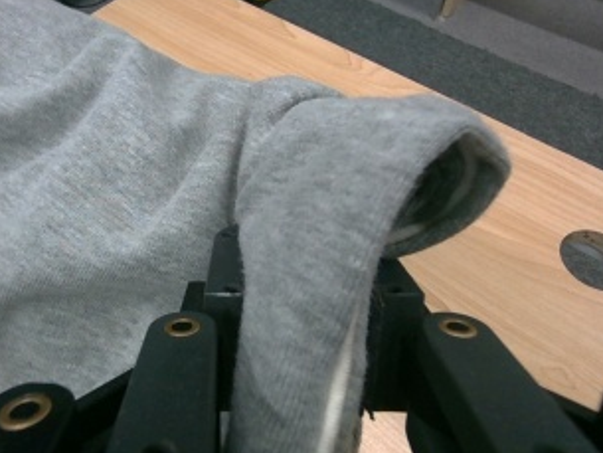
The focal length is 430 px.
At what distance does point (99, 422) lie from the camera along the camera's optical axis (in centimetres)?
6.2

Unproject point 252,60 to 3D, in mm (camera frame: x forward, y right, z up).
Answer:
(440, -51, 171)

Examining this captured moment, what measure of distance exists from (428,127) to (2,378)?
0.388ft

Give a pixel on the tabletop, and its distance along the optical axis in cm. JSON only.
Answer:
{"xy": [473, 240], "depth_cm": 34.0}

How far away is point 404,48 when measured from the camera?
137.7cm

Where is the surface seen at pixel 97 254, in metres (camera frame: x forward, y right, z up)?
(0.115, -0.057, -0.008)

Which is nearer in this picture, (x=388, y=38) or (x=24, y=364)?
(x=24, y=364)

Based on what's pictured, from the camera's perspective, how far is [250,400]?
70 millimetres

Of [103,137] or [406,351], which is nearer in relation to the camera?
[406,351]

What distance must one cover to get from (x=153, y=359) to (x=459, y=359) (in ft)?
0.149

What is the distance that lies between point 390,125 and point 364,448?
0.238m

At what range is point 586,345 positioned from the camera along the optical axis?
30.2 centimetres

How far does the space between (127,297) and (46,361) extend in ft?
0.087

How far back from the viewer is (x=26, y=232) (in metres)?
0.108

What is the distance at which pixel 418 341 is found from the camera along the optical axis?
0.075 meters

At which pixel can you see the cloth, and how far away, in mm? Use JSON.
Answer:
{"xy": [313, 254], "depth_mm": 73}

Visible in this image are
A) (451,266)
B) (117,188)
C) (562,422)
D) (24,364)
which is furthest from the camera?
(451,266)

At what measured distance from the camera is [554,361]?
0.295 meters

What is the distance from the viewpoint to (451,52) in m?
1.372
